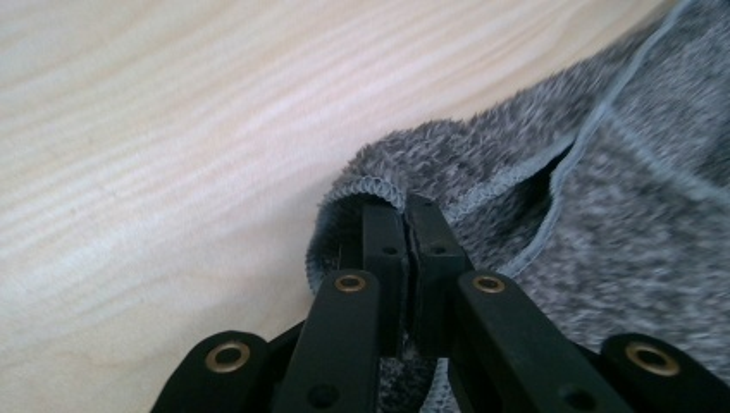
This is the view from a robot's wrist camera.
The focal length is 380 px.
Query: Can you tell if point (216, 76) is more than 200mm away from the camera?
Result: no
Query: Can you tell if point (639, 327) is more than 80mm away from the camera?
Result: yes
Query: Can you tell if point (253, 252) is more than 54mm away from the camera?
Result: yes
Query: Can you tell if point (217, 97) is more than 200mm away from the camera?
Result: no
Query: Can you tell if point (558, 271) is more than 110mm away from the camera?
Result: yes
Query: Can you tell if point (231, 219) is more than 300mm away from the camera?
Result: no
